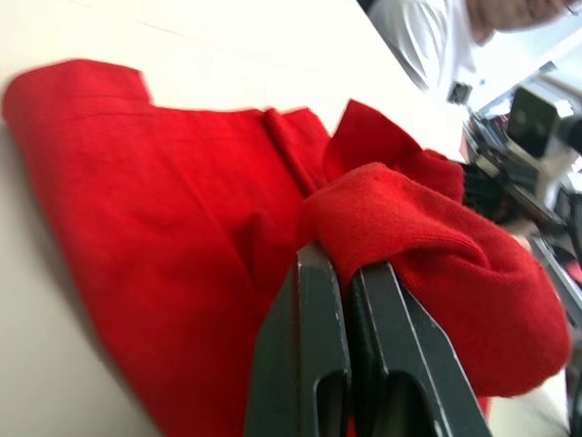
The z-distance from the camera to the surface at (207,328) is 5.5 in.
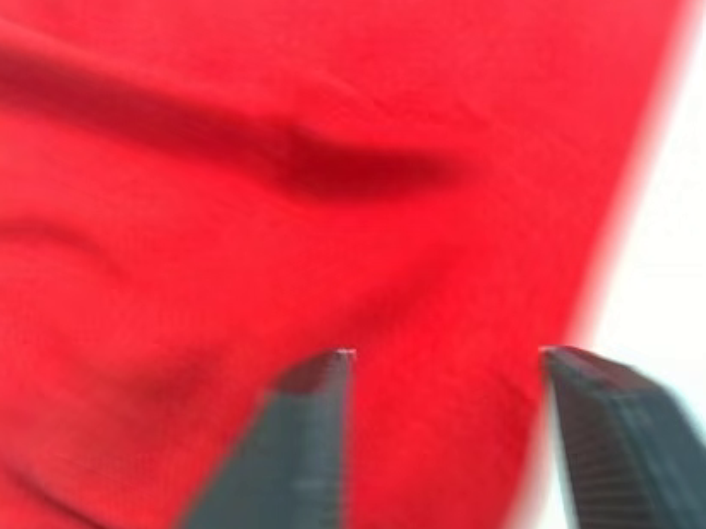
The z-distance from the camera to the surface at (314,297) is 6.3 in.
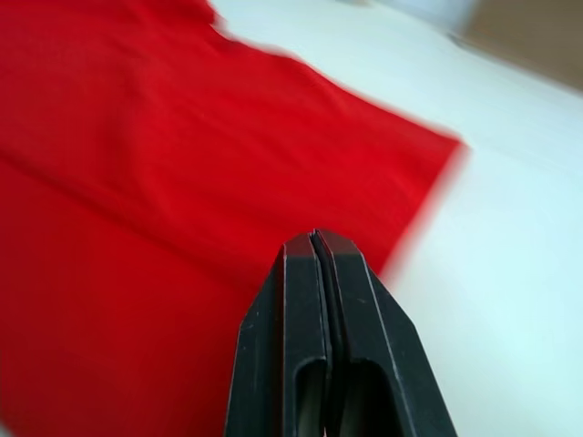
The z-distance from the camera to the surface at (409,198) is 7.2 in.
